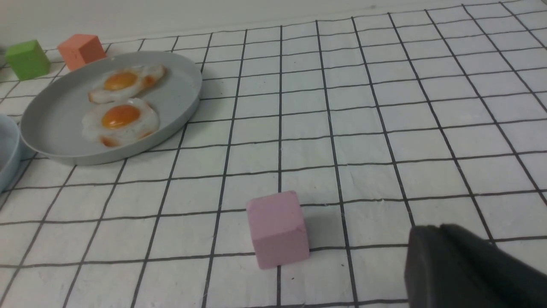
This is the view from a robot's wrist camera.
Query: how far away is the pink cube at (278, 228) from the camera in this shot
Use mm. Leave out the unit.
Result: 239
Query: Is the distance from the camera to pixel (261, 74) greater than the distance to pixel (320, 280)?
Result: Yes.
Query: camera to pixel (376, 133) distance pls
Use mm. Leave out the unit.
Result: 349
Query: Depth reading at pixel (357, 66)? Use mm. Leave out the unit.
Result: 436
Query: How far is the pink cube at (278, 228) located from pixel (320, 280)? Use mm. Leave out the unit.
Result: 46
Query: what depth is pixel (274, 115) at
Use mm. Leave out the unit.
Result: 387
Query: How far does pixel (99, 143) lie from the point of view of this shot? Use mm. Leave out the unit.
Result: 380
